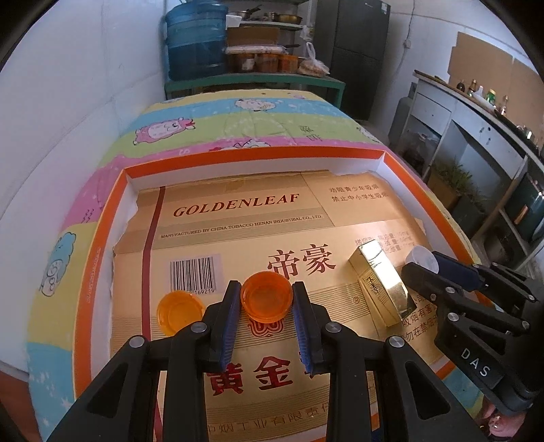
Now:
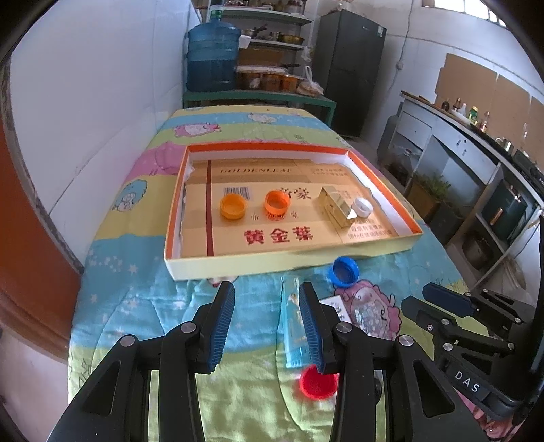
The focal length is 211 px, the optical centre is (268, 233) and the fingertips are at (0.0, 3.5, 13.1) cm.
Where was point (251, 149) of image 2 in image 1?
[231, 162]
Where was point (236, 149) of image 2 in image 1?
[206, 163]
